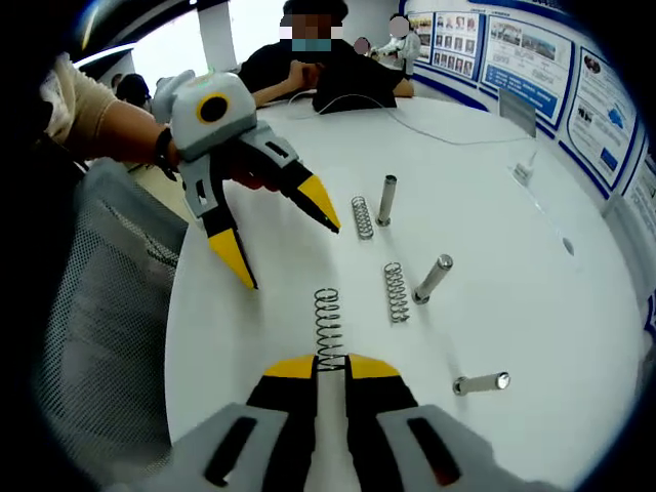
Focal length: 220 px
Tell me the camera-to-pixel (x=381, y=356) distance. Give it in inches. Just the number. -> 5.9
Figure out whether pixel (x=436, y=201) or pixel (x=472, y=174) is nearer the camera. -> pixel (x=436, y=201)
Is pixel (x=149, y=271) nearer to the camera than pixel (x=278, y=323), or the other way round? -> pixel (x=278, y=323)
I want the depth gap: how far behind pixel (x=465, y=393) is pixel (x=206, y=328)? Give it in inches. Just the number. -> 1.8
